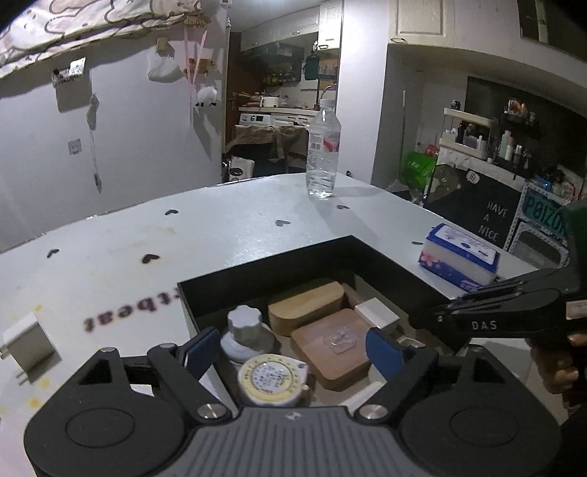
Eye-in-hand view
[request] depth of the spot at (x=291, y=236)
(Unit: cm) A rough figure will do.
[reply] Close to 44 cm.
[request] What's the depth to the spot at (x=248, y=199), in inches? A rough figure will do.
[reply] 22 in, roughly.
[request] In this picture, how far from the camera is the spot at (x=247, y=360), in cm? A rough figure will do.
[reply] 22 cm, roughly.
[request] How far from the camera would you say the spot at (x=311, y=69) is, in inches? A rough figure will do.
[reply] Somewhere near 93 in.
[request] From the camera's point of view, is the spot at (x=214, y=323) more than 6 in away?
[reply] Yes
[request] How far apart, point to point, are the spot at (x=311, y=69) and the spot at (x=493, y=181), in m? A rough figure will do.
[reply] Close to 2.23 m.
